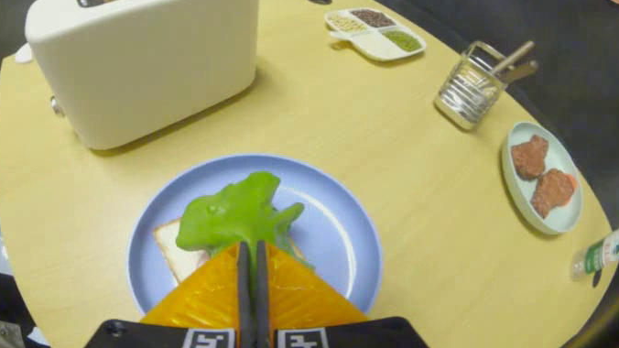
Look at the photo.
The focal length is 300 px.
At what distance from the camera does the point at x=363, y=107 appear, in inches? Tell me briefly.
Its depth is about 14.4 inches.
What's the 3D distance the point at x=212, y=132 to the point at x=99, y=67, in inches? Tell me briefly.
Roughly 5.9 inches in a straight line.
The point at x=363, y=107 from the point at x=512, y=187, distance, in inches? Tell me briefly.
Around 9.3 inches.
